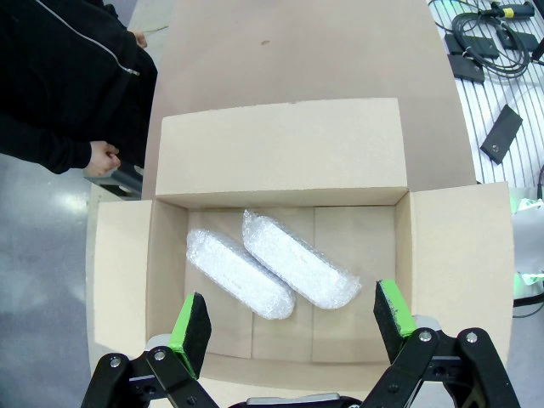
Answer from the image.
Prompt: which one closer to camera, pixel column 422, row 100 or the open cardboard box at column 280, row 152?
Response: open cardboard box at column 280, row 152

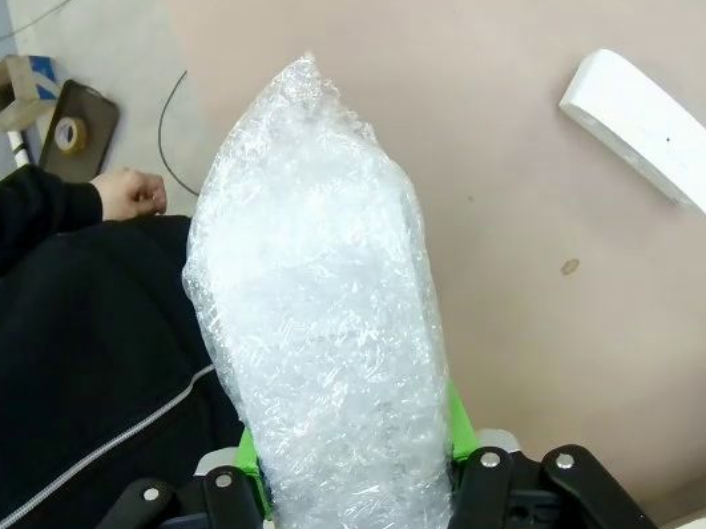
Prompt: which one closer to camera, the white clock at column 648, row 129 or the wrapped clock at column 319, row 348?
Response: wrapped clock

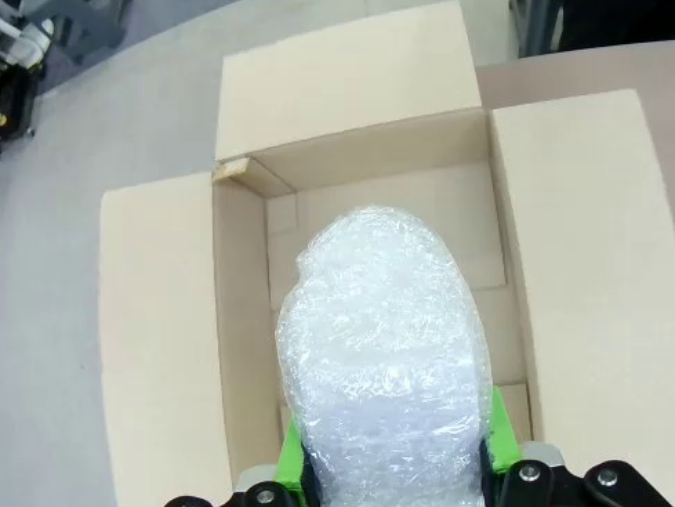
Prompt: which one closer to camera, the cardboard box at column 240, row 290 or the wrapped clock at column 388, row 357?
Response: wrapped clock

